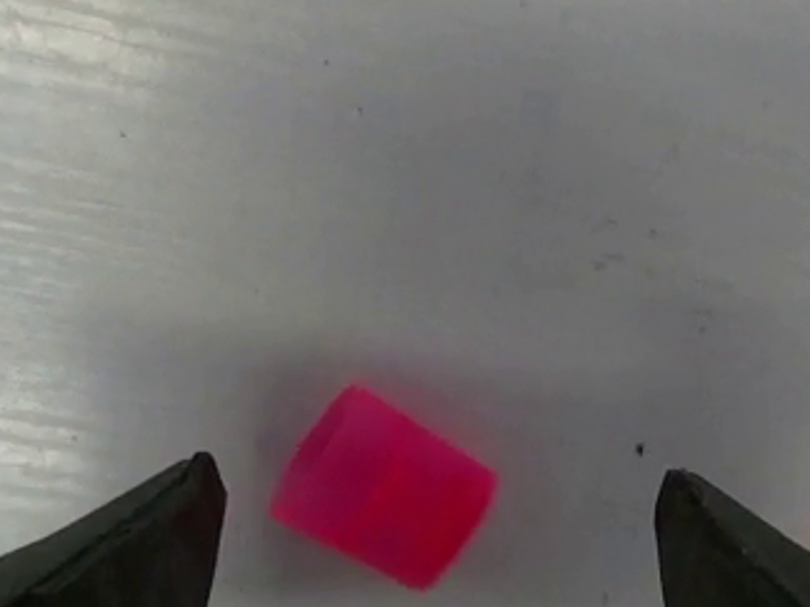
How wide is the pink pen cap where the fingers would close on it, in centimeters? around 3.3 cm
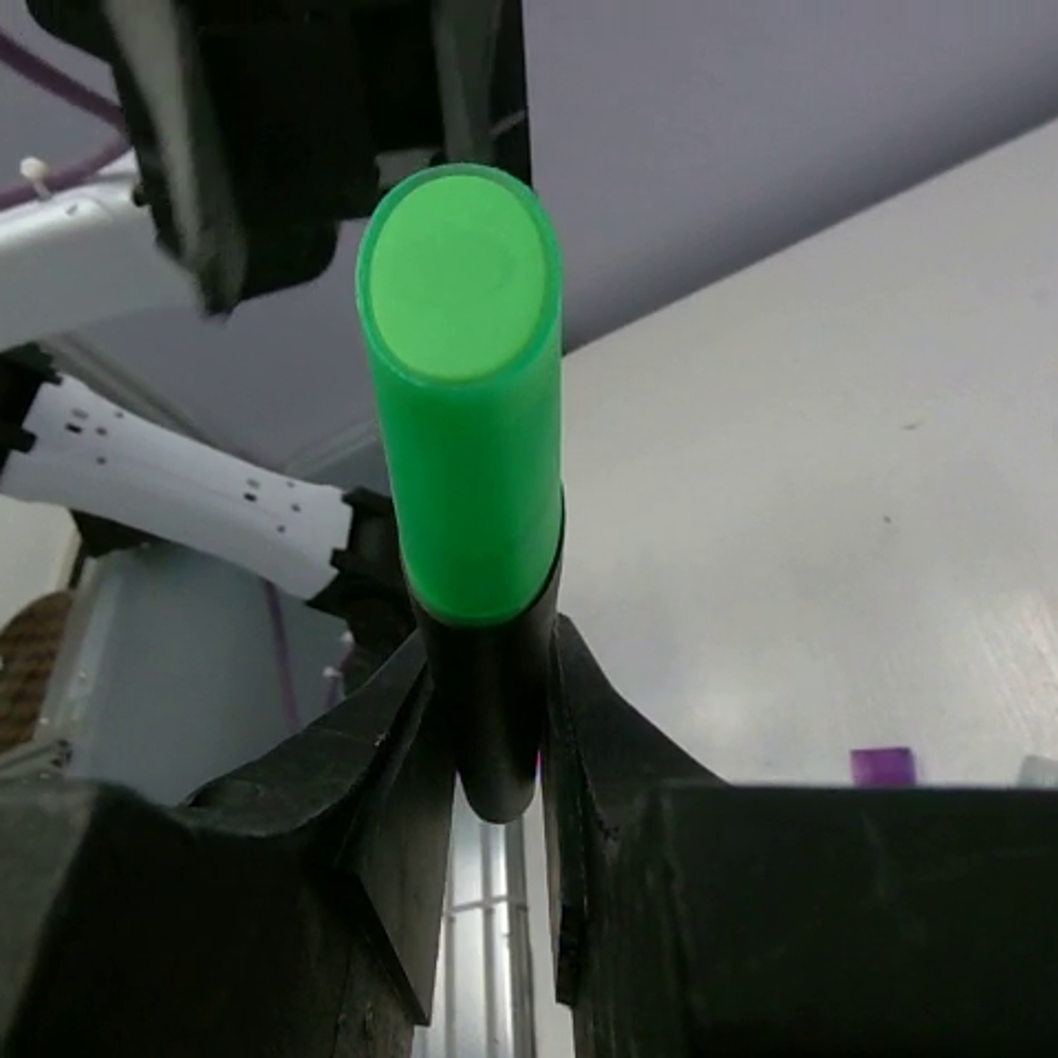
How wide is the green cap where the fingers would close on it, in centimeters? around 1.5 cm
